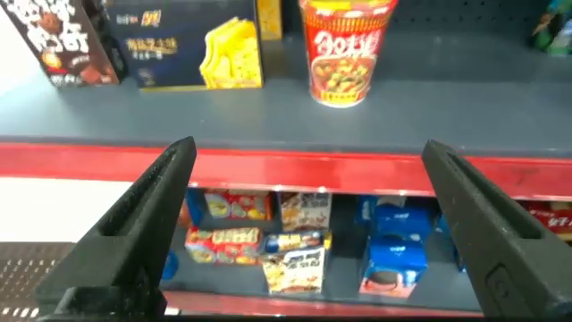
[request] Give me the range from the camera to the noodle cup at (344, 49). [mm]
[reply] 276
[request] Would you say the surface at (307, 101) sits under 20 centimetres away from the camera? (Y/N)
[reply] N.
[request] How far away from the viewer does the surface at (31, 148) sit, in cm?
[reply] 30.8
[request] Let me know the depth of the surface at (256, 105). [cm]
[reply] 33.6
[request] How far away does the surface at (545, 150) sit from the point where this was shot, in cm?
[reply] 27.6
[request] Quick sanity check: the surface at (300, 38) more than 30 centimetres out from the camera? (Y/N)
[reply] Y.
